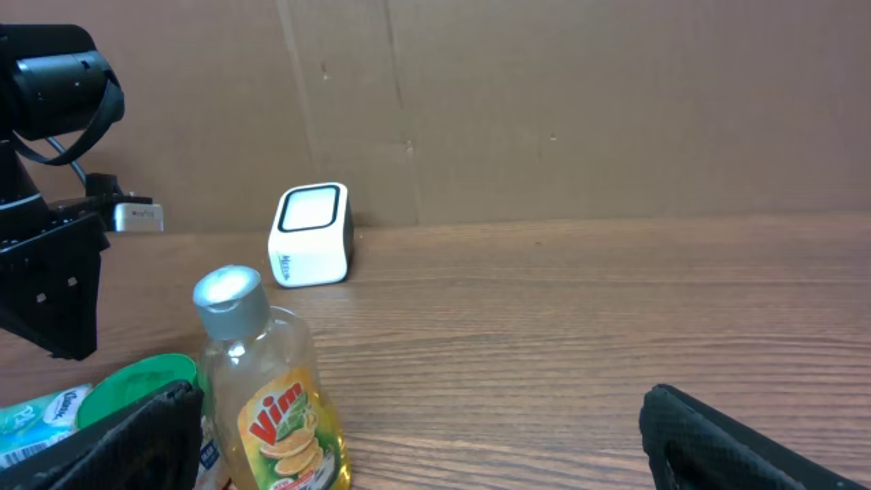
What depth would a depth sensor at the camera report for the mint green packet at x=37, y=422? It's about 0.335 meters away.
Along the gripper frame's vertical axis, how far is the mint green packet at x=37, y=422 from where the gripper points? 0.193 meters down relative to the gripper axis.
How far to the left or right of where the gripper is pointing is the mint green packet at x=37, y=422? Approximately 0.303 meters to the left.
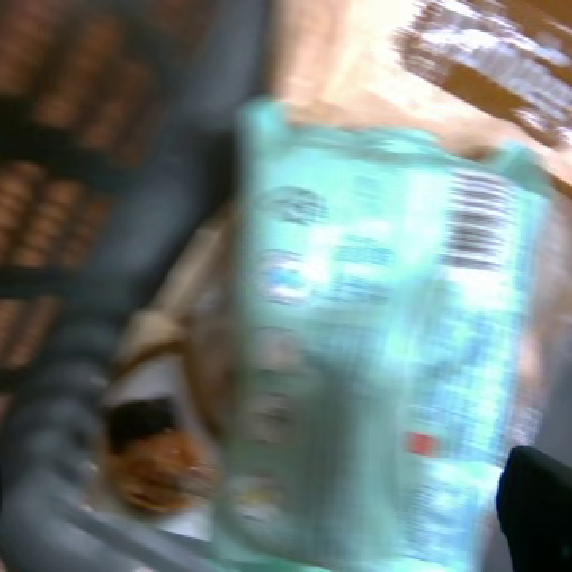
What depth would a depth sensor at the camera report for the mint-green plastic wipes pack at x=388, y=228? It's about 0.123 meters away.
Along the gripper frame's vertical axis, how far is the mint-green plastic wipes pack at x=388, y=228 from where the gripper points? 0.031 meters up relative to the gripper axis.
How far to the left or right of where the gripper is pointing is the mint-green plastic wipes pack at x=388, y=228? Approximately 0.036 meters to the right.
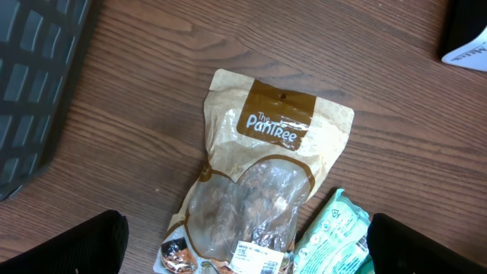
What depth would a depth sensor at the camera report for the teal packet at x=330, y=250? It's about 0.270 meters away.
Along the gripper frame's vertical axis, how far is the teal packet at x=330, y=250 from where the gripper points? 0.158 meters down relative to the gripper axis.
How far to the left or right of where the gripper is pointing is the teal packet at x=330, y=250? Approximately 0.095 meters to the right.
